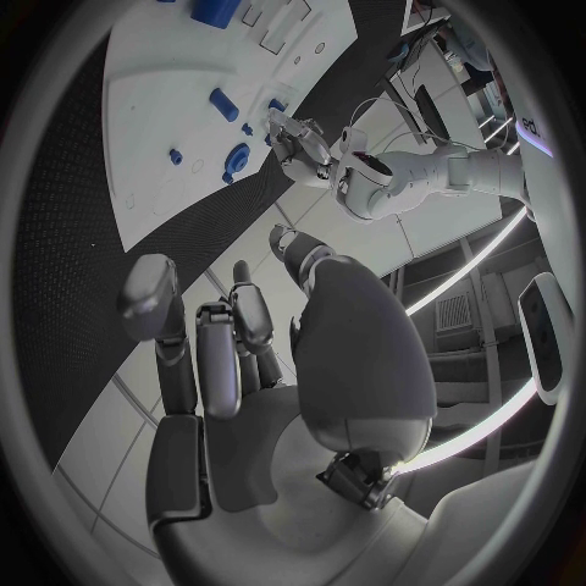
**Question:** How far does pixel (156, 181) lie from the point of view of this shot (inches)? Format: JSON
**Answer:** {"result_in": 6.0}

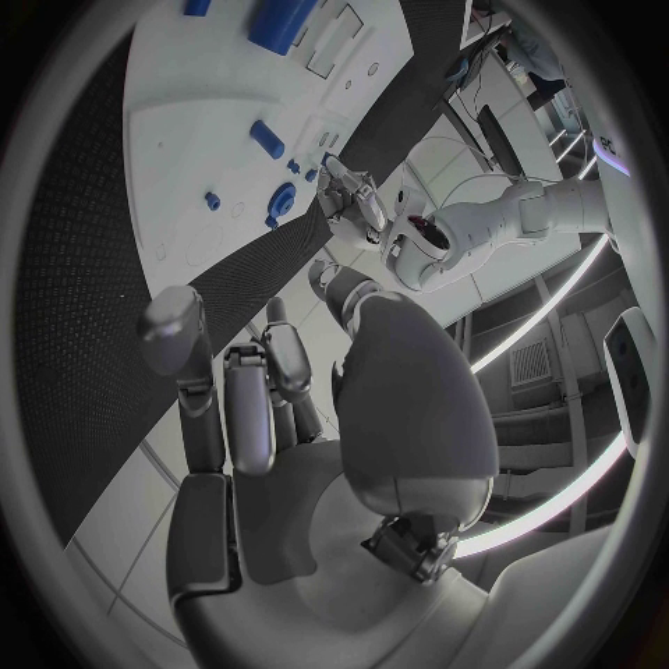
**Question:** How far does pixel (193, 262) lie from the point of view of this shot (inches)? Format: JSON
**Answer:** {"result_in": 8.5}

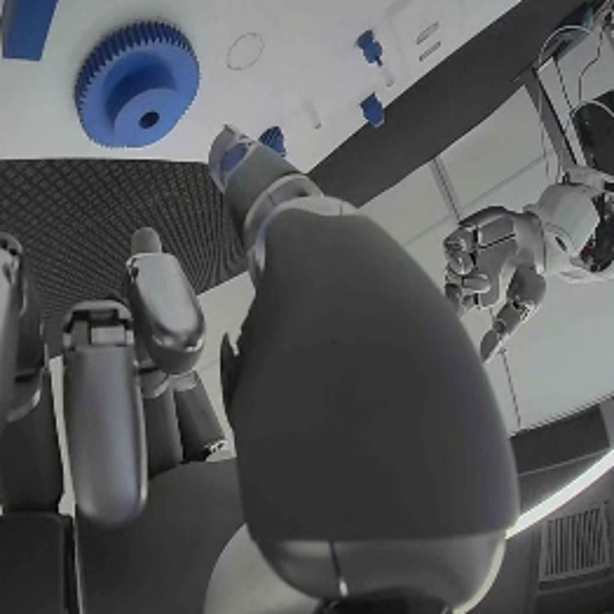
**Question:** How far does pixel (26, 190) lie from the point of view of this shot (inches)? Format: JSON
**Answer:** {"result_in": 5.2}

